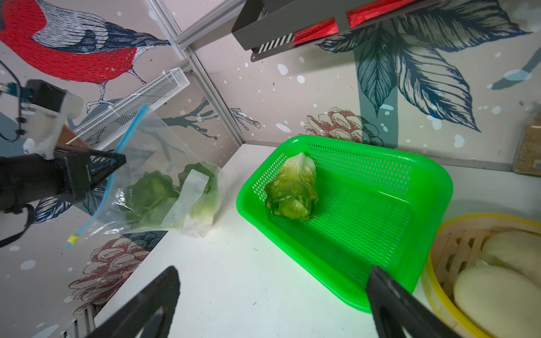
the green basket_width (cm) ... 26.8
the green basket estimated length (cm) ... 38.3
